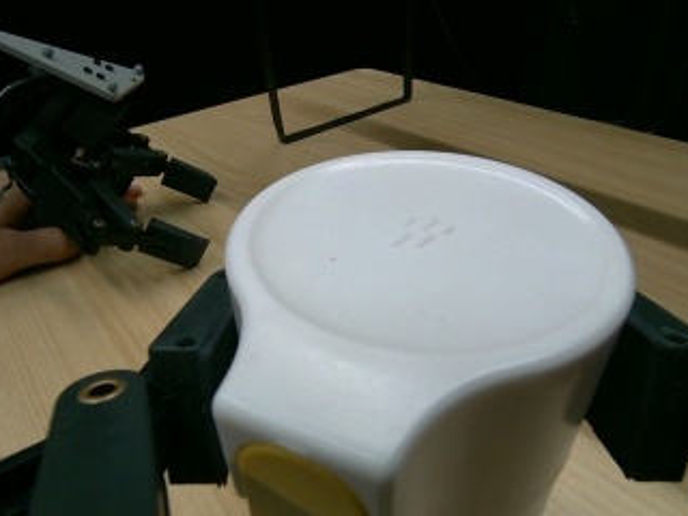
### Now determine: the surface at (x=179, y=188) or the surface at (x=383, y=211), which is farther from the camera?
The surface at (x=179, y=188).

### Now determine: the surface at (x=110, y=244) or the surface at (x=239, y=465), which is farther from the camera?
The surface at (x=110, y=244).

### Now determine: the surface at (x=102, y=192) or the surface at (x=553, y=377), which is farther from the camera?
The surface at (x=102, y=192).

